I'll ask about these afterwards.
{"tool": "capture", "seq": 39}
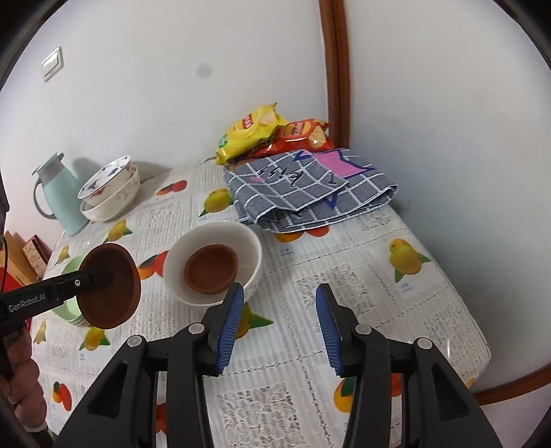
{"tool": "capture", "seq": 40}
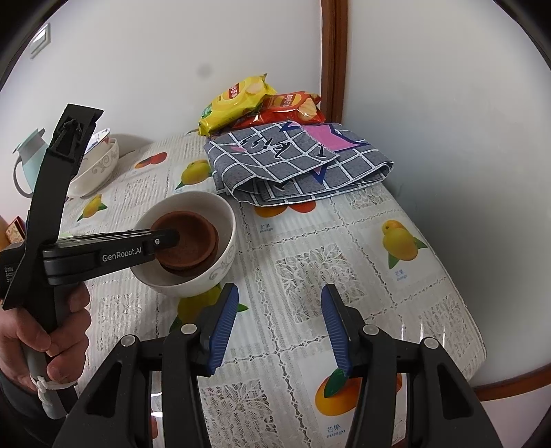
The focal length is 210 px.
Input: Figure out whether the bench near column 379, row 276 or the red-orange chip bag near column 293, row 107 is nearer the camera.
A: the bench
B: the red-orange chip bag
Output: A
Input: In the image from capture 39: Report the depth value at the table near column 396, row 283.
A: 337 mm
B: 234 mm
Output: B
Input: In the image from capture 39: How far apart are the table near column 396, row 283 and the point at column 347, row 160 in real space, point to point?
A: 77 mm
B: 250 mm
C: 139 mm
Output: B
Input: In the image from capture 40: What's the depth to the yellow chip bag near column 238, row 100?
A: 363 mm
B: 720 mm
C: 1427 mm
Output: A
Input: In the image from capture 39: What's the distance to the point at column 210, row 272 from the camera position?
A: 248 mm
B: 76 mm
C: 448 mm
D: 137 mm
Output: A
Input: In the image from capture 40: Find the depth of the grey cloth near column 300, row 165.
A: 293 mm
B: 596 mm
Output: A
